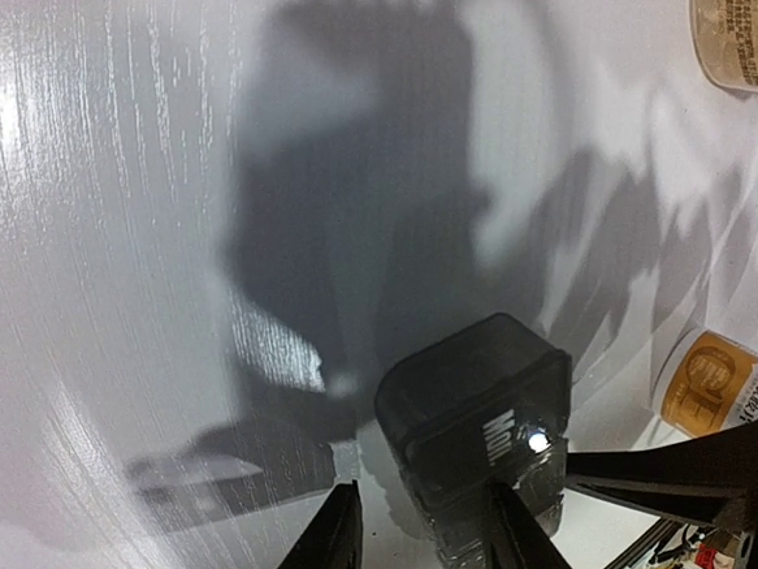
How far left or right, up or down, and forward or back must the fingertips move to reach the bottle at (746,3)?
Approximately 0.094 metres to the right, 0.120 metres up and 0.046 metres forward.
